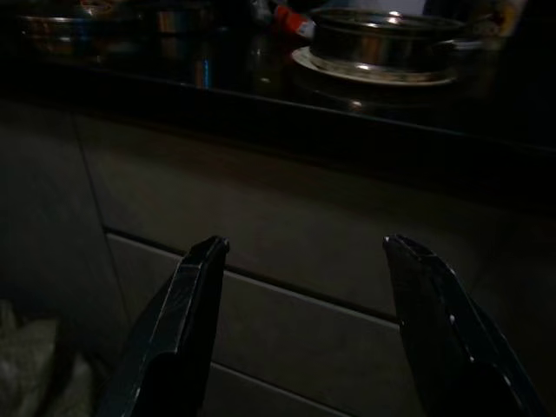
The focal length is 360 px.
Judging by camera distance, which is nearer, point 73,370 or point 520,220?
point 520,220

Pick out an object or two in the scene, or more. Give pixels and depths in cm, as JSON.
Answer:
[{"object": "bowl", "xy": [382, 47], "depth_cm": 33.7}]

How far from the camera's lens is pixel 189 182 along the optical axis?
394 mm

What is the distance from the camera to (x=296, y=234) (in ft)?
1.230

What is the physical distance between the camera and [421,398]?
0.262 feet

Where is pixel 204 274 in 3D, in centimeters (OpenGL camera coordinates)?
(-1.7, -1.7, -8.3)

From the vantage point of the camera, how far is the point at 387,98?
312 mm

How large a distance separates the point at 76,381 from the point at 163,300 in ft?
2.284

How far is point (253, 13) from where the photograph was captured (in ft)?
2.049

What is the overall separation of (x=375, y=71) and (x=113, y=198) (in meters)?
0.350

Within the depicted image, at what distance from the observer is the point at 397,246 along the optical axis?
0.101 metres

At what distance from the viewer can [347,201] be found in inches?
13.09

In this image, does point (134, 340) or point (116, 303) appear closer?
point (134, 340)

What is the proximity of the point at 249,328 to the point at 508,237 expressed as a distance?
0.341 m

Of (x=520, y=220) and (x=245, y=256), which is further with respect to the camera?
(x=245, y=256)

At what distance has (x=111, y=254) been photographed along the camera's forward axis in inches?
20.70

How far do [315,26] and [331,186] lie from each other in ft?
0.566

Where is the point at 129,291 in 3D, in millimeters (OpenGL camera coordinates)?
(-236, -140, -561)
